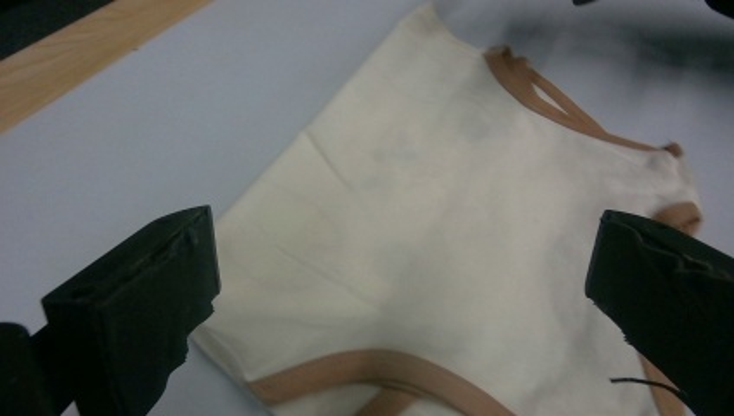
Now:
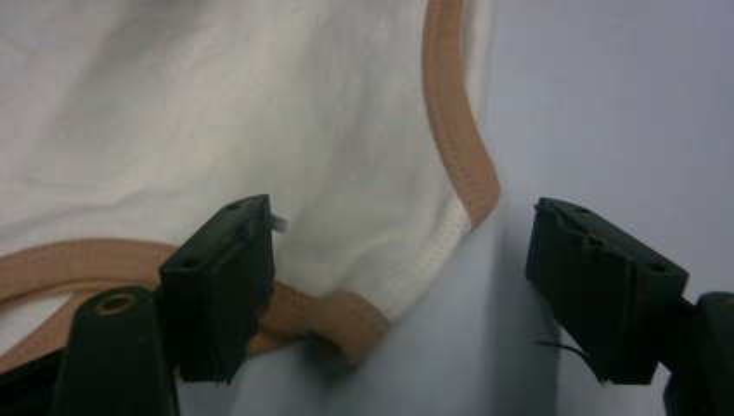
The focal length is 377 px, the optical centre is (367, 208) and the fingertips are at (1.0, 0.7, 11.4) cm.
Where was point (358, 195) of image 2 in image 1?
[586, 385]
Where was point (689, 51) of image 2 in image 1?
out of view
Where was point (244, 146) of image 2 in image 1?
[504, 317]
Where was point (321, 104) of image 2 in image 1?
[557, 304]
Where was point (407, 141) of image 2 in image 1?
[620, 356]
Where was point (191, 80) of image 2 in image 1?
[463, 250]
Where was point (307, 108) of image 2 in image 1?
[548, 304]
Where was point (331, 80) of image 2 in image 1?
[564, 288]
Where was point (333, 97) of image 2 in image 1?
[566, 302]
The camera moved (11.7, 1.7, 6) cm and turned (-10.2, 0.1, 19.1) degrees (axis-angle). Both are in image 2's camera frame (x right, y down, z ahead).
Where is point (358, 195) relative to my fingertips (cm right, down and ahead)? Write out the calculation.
Same point in image 1: (586, 385)
Lens distortion: small
Corrected for the turn = (586, 385) rotated by (10.2, -0.1, -19.1) degrees = (608, 234)
Shift in x = 608 - 358 = 250 px
Pixels from centre = 608 - 367 = 241 px
Depth = (focal length * move right - pixels from centre * move ahead) / shift = (377 * 11.7 - 241 * 6) / 250 = (4410.9 - 1446) / 250 = 2964.9 / 250 = 11.9 cm
Right of the camera = (x - centre x) * depth / focal length = (358 - 367) * 11.9 / 377 = -0.3 cm
Down from the camera = (y - centre y) * depth / focal length = (195 - 208) * 11.9 / 377 = -0.4 cm
Offset = (right, down, depth) - fingertips = (-0.3, -0.4, 11.9) - (1.0, 0.7, 11.4) = (-1.3, -1.1, 0.5) cm
Would closing now pinch that exact spot? maybe
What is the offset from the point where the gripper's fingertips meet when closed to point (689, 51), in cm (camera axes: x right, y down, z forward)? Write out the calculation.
Same point in image 1: out of view, so can't triangulate
Depth ~ 12.4 cm
Right of the camera = (x - centre x) * depth / focal length = (689 - 367) * 12.4 / 377 = 10.6 cm
Down from the camera = (y - centre y) * depth / focal length = (51 - 208) * 12.4 / 377 = -5.2 cm
Offset = (right, down, depth) - fingertips = (10.6, -5.2, 12.4) - (1.0, 0.7, 11.4) = (9.6, -5.9, 1.0) cm
Would closing now pinch that exact spot? no
